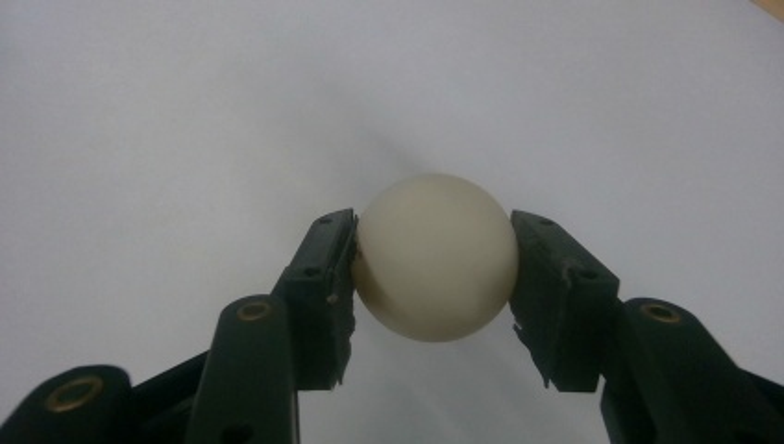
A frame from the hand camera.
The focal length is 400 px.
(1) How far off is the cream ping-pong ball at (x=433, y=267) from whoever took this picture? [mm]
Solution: 87 millimetres
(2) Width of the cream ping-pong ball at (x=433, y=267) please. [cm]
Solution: 3.7 centimetres
